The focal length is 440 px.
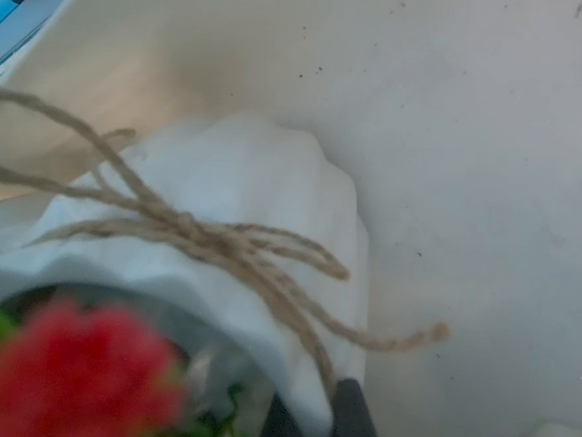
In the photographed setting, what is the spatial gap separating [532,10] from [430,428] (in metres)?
0.13

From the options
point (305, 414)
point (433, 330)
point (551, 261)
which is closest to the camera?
point (305, 414)

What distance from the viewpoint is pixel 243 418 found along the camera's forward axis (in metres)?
0.09

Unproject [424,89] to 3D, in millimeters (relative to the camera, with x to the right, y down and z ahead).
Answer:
(42, -38, 134)

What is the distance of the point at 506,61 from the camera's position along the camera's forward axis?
0.394ft

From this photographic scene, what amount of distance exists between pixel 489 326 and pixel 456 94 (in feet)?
0.22

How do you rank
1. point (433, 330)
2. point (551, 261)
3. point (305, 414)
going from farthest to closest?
point (433, 330) → point (551, 261) → point (305, 414)

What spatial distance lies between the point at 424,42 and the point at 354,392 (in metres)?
0.09

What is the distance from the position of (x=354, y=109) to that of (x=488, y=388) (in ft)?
0.31

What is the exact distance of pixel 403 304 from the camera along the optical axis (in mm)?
156

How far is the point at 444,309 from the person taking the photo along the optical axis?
0.487 ft

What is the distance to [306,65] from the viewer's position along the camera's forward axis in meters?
0.15

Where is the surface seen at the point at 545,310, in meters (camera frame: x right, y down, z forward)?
(0.074, 0.024, 0.132)

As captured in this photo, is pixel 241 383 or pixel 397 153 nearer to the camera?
pixel 241 383

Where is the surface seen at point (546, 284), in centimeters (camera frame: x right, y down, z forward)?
(7.4, 1.7, 13.0)

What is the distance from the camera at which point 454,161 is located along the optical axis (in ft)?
0.44

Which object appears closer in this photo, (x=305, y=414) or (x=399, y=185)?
(x=305, y=414)

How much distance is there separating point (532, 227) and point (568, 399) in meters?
0.05

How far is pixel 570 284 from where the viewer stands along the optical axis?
4.99 inches

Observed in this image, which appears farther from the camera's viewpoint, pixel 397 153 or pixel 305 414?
pixel 397 153

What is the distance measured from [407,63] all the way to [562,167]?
52mm

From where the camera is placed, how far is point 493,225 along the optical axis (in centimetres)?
13.4

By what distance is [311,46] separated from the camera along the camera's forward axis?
0.488ft
